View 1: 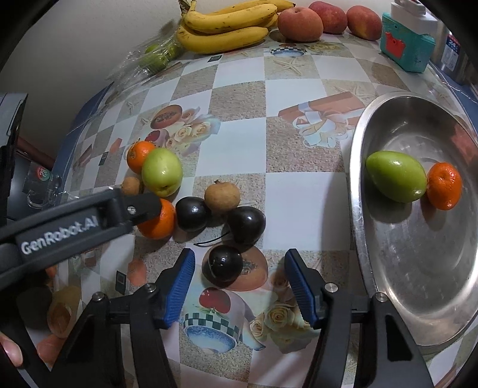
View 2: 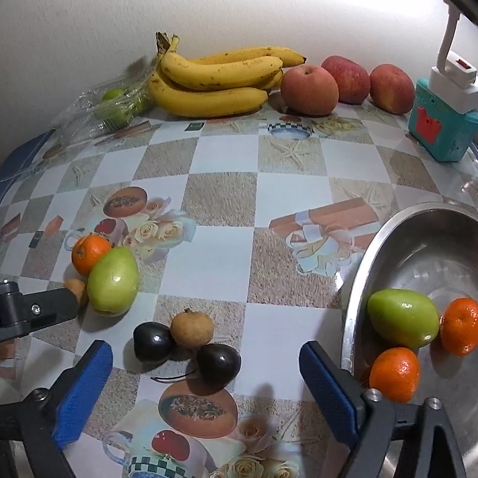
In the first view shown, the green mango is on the right.
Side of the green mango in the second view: right.
